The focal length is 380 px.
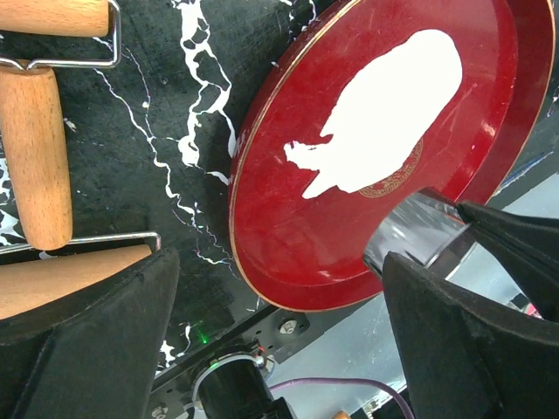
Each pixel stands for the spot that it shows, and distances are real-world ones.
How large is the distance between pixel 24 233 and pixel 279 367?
34.3 cm

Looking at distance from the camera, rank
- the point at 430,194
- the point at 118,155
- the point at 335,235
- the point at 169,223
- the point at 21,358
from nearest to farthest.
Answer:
the point at 21,358, the point at 118,155, the point at 430,194, the point at 169,223, the point at 335,235

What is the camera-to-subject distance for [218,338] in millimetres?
364

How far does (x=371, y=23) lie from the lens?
0.746 feet

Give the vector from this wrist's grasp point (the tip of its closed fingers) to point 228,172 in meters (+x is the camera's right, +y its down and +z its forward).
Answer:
(-0.033, -0.043, 0.099)

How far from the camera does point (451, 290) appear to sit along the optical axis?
10.0cm

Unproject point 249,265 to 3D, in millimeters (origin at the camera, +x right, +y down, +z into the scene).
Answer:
(-24, 44, 296)

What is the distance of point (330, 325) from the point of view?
17.67 inches

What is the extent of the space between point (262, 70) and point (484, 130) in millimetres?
245

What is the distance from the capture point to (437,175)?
1.183 feet

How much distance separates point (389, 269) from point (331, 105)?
0.474 feet

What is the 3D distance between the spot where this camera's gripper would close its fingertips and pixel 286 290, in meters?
0.196

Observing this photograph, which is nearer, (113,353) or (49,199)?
(113,353)

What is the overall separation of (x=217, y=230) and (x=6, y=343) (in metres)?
0.214

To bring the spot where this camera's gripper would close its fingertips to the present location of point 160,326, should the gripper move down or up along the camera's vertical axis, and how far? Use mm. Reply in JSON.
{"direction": "down", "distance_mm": 21}

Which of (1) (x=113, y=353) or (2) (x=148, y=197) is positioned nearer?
(1) (x=113, y=353)

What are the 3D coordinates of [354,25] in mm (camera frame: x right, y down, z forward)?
(44, -109, 223)

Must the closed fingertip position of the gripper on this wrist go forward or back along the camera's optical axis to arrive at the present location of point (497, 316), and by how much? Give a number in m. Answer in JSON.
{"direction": "back", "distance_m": 0.068}

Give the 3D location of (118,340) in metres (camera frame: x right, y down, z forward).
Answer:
(-0.041, 0.034, 0.097)

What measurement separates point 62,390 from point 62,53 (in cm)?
15.1

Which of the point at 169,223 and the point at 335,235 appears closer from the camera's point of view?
the point at 169,223

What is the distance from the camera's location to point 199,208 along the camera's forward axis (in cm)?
25.5

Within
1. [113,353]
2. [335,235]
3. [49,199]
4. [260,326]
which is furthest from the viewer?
[260,326]

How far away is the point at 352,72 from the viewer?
9.54 inches

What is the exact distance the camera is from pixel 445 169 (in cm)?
36.1

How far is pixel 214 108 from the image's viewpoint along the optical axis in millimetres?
217

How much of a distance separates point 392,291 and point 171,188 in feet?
0.503
